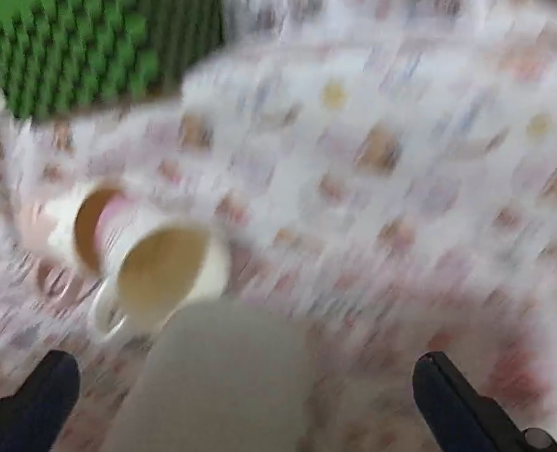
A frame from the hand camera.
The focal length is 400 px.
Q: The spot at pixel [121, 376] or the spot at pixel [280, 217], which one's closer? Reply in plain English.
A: Of the spot at pixel [280, 217] and the spot at pixel [121, 376], the lower depth value goes to the spot at pixel [121, 376].
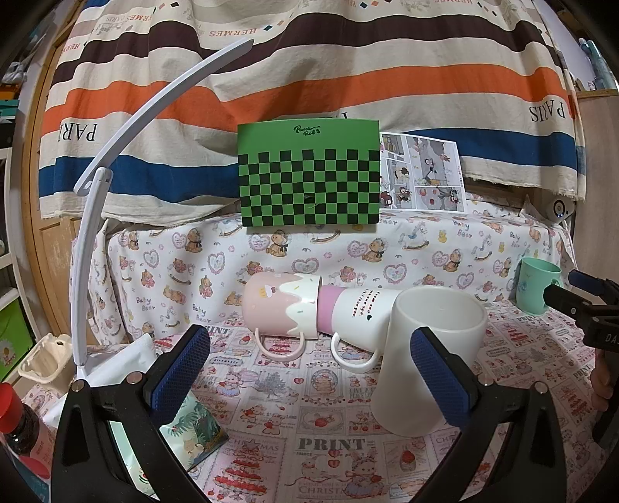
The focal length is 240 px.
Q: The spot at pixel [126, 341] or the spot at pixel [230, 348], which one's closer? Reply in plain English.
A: Of the spot at pixel [230, 348] and the spot at pixel [126, 341], the lower depth value goes to the spot at pixel [230, 348].
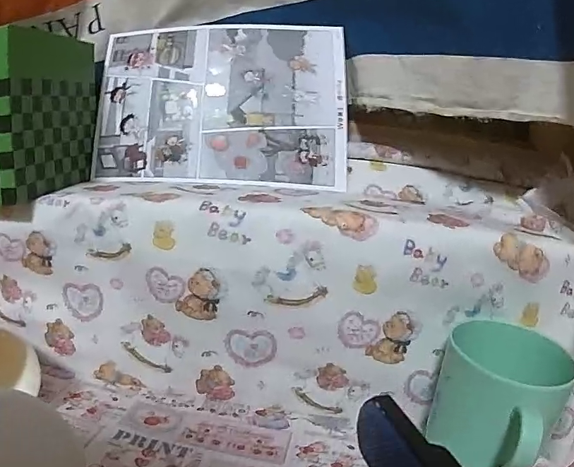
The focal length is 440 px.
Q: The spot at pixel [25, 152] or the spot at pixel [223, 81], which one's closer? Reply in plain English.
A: Of the spot at pixel [223, 81] and the spot at pixel [25, 152], the lower depth value goes to the spot at pixel [25, 152].
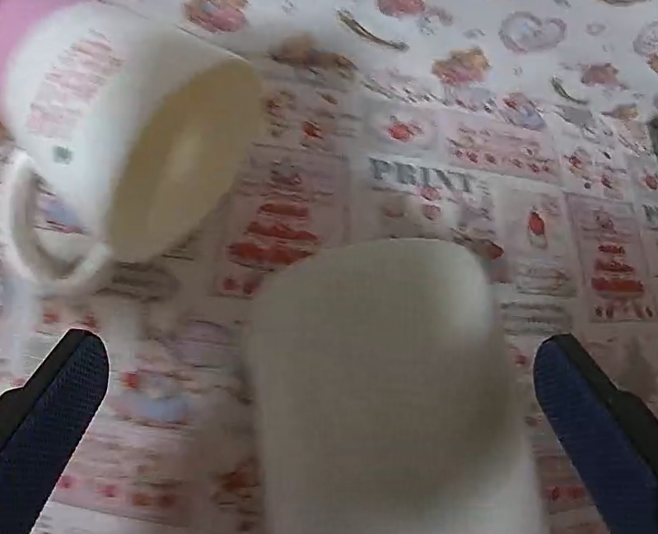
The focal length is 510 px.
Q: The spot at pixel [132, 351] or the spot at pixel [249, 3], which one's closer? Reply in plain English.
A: Of the spot at pixel [249, 3] and the spot at pixel [132, 351], the lower depth value goes to the spot at pixel [132, 351].
